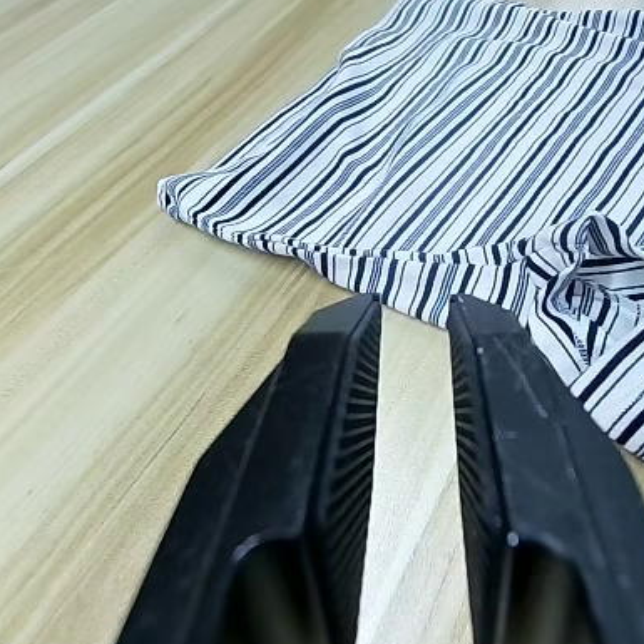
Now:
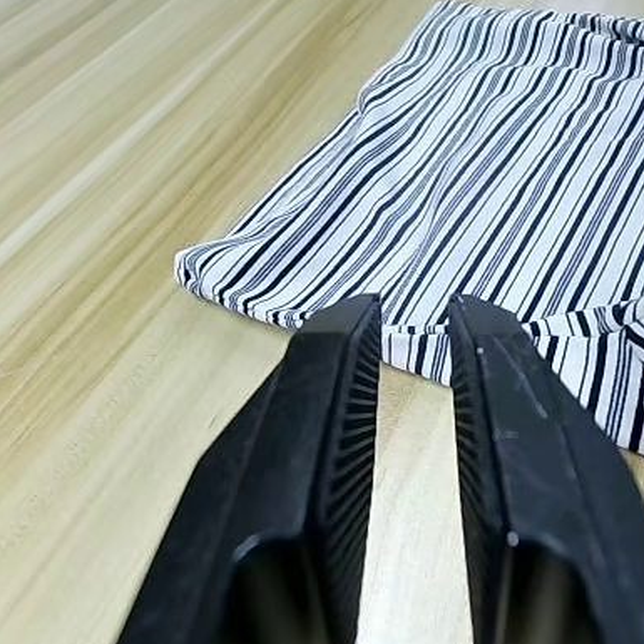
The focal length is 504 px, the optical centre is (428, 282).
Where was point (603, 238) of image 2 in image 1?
[534, 192]
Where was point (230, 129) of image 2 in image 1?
[223, 77]
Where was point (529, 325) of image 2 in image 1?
[451, 254]
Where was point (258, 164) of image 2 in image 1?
[245, 110]
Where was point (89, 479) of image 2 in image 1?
[70, 355]
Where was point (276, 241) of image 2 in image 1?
[247, 174]
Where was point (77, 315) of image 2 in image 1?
[72, 226]
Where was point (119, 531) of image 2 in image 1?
[91, 395]
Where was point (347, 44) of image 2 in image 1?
[340, 8]
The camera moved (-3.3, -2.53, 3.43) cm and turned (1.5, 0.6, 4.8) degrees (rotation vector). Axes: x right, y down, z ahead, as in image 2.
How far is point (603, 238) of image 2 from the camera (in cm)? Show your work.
Same point in image 1: (534, 192)
Lens distortion: small
With the camera's turn undone = (534, 192) rotated by (-1.5, -0.6, -4.8) degrees = (521, 197)
Parallax in x = 521 − 603 = -82 px
Pixels from centre = 521 − 428 = 93 px
Depth = (focal length × move right − pixels from centre × move ahead) ÷ parallax = (504 × (-3.3) − 93 × 3.43) ÷ (-82) = (-1663.2 − 318.99) ÷ (-82) = -1982.19 ÷ (-82) = 24.2 cm
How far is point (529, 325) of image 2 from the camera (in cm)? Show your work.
Same point in image 1: (451, 254)
Lens distortion: small
With the camera's turn undone = (451, 254) rotated by (-1.5, -0.6, -4.8) degrees = (444, 266)
Parallax in x = 444 − 529 = -85 px
Pixels from centre = 444 − 428 = 16 px
Depth = (focal length × move right − pixels from centre × move ahead) ÷ parallax = (504 × (-3.3) − 16 × 3.43) ÷ (-85) = (-1663.2 − 54.88) ÷ (-85) = -1718.08 ÷ (-85) = 20.2 cm
